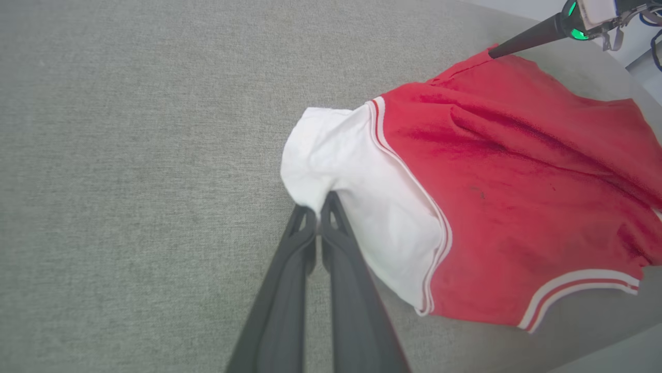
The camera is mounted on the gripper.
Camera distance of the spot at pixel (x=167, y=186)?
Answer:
Roughly 159 mm from the viewpoint.
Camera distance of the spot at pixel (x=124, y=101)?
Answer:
Roughly 177 mm from the viewpoint.
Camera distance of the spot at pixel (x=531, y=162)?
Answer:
Roughly 231 mm from the viewpoint.
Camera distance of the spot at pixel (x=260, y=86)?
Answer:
Roughly 208 mm from the viewpoint.
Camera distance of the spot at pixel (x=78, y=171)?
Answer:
Roughly 151 mm from the viewpoint.
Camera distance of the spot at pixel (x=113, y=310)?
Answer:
Roughly 129 mm from the viewpoint.
